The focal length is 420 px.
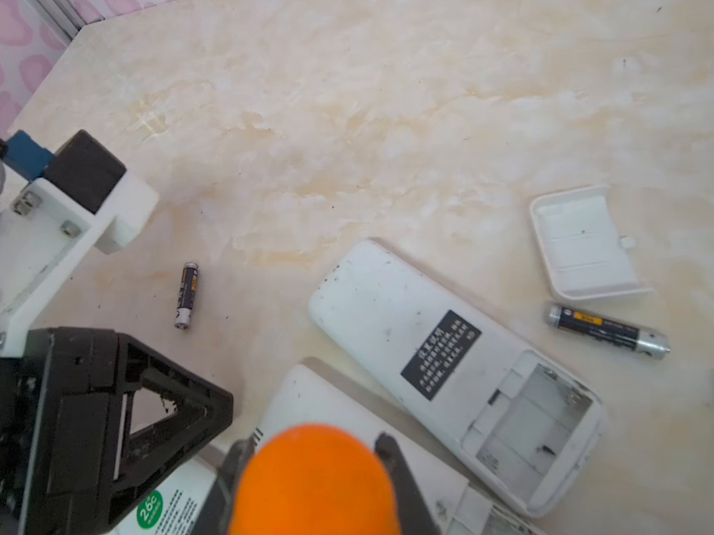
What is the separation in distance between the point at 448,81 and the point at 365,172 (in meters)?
0.089

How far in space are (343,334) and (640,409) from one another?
12.4cm

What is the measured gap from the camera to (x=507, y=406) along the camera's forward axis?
18.4cm

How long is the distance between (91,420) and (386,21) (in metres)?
0.346

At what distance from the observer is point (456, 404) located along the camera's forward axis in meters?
0.187

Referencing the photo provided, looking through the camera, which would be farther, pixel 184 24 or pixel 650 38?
pixel 184 24

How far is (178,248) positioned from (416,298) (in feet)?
0.599

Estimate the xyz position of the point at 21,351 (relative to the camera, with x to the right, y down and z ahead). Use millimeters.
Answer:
(-120, 28, 139)

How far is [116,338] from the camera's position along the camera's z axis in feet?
0.492

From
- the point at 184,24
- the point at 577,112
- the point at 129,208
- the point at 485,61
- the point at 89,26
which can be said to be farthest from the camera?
the point at 89,26

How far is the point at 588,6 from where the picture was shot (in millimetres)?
293

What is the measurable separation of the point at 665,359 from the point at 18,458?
9.67 inches

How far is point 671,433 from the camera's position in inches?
7.17

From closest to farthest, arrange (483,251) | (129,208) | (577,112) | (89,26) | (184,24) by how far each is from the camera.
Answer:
(129,208) < (483,251) < (577,112) < (184,24) < (89,26)

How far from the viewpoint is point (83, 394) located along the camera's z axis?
13.4 cm

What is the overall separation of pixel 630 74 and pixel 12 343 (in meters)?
0.334

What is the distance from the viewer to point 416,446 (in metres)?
0.186

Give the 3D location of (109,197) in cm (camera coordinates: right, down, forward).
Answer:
(-11.2, -3.0, 17.4)

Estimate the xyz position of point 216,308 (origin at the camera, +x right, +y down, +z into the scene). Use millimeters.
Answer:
(-92, 24, 263)

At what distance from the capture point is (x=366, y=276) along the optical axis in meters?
0.225

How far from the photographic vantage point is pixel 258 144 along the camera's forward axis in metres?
0.323

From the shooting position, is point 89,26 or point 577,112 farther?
point 89,26

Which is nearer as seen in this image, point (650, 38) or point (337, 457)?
point (337, 457)
